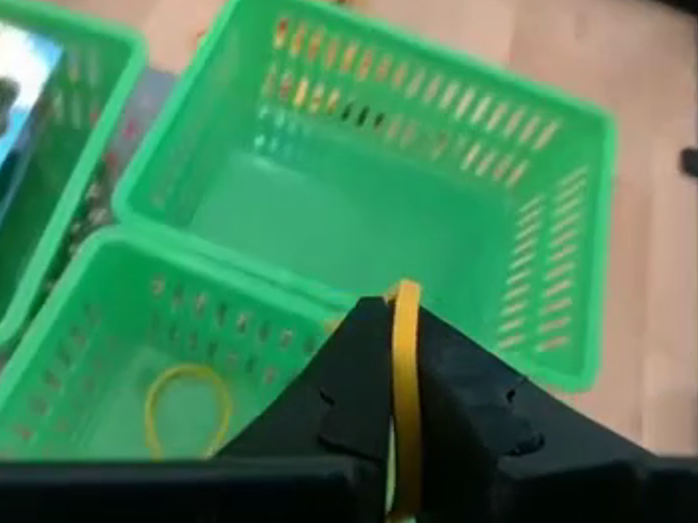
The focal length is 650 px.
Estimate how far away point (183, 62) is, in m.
0.479
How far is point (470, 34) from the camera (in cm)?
56.4
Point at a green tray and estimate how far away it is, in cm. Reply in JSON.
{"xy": [356, 162], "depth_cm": 28.0}
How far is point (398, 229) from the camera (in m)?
0.273
